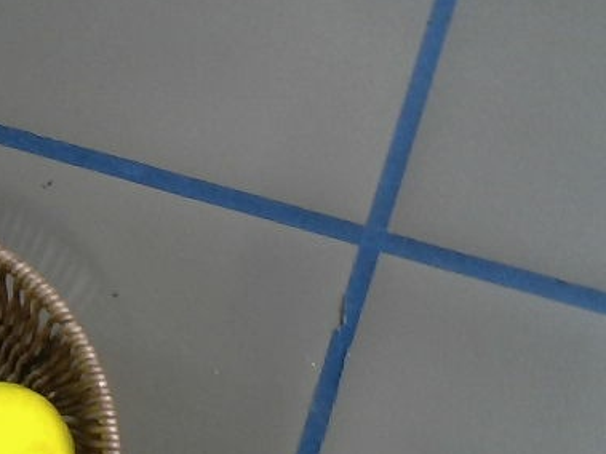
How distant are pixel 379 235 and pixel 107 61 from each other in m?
0.159

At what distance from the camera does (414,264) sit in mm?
346

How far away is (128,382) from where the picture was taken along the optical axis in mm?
341

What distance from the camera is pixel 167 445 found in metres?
0.336

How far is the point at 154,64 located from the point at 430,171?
0.475ft

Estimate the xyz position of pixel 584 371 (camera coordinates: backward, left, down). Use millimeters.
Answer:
(-335, -127, 65)

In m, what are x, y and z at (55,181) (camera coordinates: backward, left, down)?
(-0.359, 0.121, -0.022)

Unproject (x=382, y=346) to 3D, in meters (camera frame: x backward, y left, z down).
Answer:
(-0.341, -0.037, 0.055)

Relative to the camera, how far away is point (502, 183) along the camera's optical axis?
351 millimetres

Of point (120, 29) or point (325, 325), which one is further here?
point (120, 29)

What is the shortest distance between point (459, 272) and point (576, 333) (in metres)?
0.059

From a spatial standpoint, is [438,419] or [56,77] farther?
[56,77]

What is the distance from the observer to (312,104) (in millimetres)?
360

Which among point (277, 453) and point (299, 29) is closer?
point (277, 453)

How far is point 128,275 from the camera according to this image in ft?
1.147

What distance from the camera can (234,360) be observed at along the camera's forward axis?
1.120 feet

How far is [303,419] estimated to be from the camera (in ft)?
1.103

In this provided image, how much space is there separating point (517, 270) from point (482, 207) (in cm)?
3.4

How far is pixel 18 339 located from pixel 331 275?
14.9 centimetres

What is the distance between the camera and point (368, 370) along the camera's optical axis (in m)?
0.339

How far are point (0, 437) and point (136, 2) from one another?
0.218 metres
